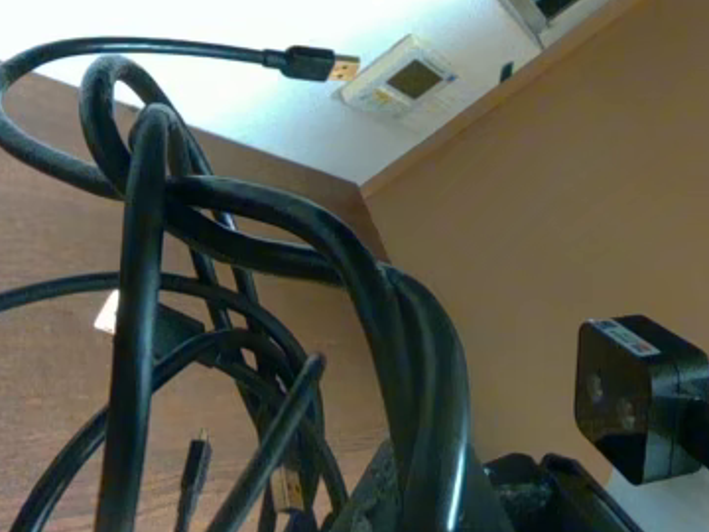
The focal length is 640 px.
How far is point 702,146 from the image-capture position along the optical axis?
2.615ft

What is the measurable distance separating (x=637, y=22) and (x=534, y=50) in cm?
14.9

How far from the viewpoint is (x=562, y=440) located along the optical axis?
86.9 centimetres

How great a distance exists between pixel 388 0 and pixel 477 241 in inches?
15.62

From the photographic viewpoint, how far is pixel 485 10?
0.79 m

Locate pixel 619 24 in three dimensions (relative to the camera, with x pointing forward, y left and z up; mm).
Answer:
(875, -383, 350)

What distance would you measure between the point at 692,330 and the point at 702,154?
23.4 cm

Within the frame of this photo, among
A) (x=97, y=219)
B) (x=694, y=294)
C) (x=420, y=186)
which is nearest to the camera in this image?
(x=97, y=219)

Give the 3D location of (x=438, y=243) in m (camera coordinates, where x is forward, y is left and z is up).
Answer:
(1.012, -0.135, 0.036)

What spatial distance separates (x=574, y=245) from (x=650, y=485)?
28.79 inches

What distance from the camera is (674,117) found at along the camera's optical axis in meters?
0.82

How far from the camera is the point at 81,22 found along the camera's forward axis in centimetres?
61.4

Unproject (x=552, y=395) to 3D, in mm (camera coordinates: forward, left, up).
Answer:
(885, -282, -183)

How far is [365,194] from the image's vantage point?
1.10m

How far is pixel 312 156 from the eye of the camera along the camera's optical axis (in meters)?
0.96

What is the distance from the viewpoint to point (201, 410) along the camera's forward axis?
589 millimetres

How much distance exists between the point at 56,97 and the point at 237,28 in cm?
18.8

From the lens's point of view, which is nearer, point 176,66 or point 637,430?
point 637,430

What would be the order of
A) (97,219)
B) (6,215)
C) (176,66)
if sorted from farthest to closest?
1. (176,66)
2. (97,219)
3. (6,215)

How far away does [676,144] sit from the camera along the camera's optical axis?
816mm

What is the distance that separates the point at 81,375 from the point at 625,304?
66.0cm

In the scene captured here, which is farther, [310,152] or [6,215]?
[310,152]
